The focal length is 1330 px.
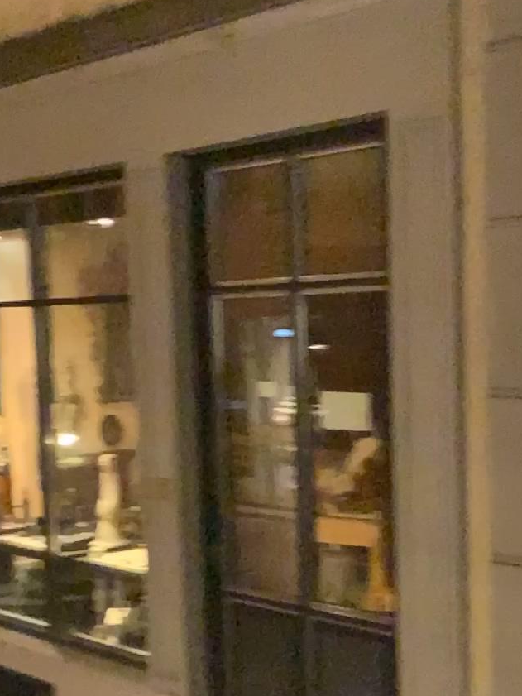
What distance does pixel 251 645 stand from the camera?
473 cm

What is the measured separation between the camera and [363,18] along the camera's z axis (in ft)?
13.3

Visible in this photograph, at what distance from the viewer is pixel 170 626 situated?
4890 mm

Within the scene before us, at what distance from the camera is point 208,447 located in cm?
483

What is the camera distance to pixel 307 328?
4458 mm

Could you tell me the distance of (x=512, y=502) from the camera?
378 cm

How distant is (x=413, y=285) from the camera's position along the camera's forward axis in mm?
3961

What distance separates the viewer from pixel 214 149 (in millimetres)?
4624

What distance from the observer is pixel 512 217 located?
374 cm
